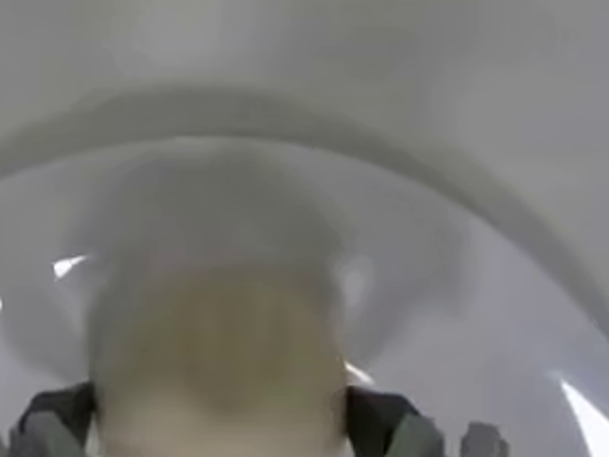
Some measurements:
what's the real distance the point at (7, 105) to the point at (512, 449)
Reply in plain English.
The point at (7, 105) and the point at (512, 449) are 207 millimetres apart.
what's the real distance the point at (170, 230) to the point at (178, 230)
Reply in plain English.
A straight line from the point at (170, 230) to the point at (178, 230) would be 3 millimetres long.
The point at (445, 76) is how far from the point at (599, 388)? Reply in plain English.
The distance of the point at (599, 388) from the point at (445, 76) is about 117 millimetres.
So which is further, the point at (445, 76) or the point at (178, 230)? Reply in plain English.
Of the point at (445, 76) and the point at (178, 230), the more distant from the viewpoint is the point at (445, 76).
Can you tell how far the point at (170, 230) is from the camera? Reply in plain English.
From the viewpoint of this photo, the point at (170, 230) is 222 millimetres away.
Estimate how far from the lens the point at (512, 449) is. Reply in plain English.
The estimated depth of the point at (512, 449) from the camera is 251 millimetres.
